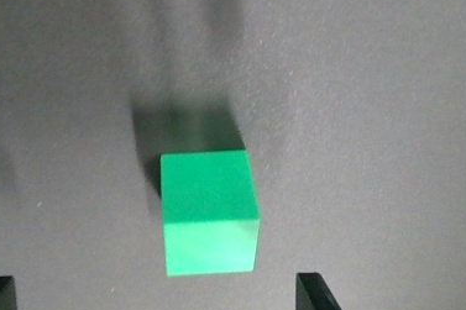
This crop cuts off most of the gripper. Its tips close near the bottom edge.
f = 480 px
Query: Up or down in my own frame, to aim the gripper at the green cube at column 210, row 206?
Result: Up
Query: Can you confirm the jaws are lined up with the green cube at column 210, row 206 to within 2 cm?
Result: No
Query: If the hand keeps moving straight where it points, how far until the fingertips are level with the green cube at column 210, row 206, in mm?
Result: 12 mm
